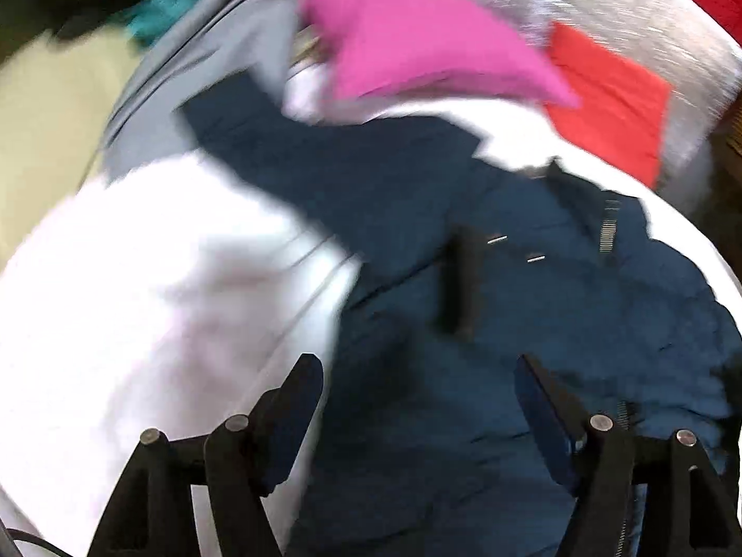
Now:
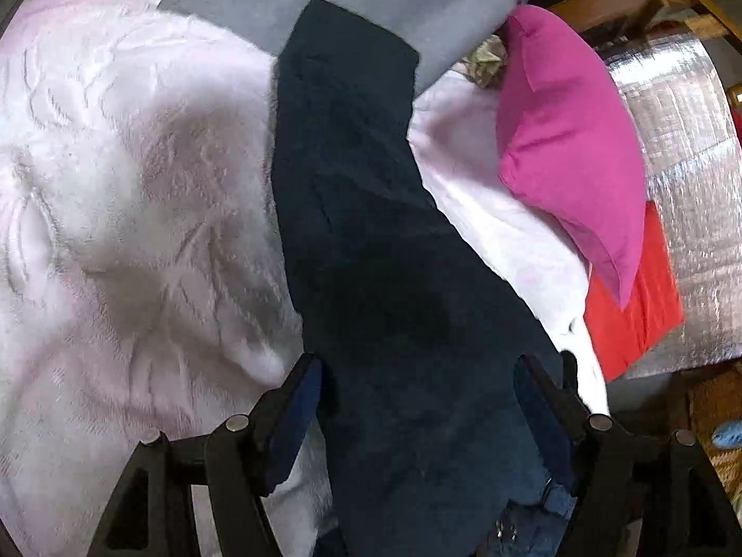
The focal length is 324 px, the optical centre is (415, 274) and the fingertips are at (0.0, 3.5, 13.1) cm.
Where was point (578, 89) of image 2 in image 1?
[365, 6]
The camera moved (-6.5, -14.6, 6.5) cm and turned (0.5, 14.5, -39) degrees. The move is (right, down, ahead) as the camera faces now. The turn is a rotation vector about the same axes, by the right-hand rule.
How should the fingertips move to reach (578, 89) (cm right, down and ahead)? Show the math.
Match in image 1: (365, 6)
Lens distortion: too large to triangulate
Depth by eye ≈ 22.9 cm
Right of the camera ≈ 14.7 cm
Down from the camera ≈ -16.7 cm
From the fingertips = (right, down, depth) − fingertips = (14.7, -16.7, 22.9) − (0.0, 3.5, 13.1) = (14.7, -20.2, 9.8) cm
Between the fingers? no
